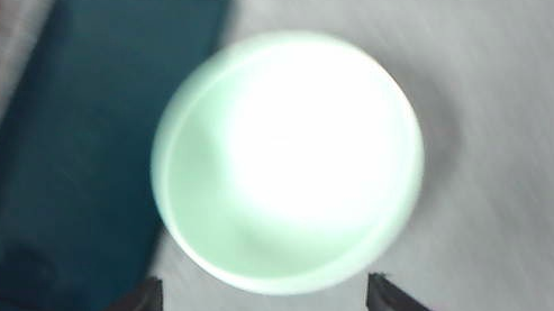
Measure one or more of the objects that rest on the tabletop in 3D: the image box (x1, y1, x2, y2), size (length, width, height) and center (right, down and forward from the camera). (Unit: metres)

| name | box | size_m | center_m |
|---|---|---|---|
| light green bowl | [152, 31, 424, 294] | [0.144, 0.140, 0.047] | [0.004, 0.004, 0.286] |

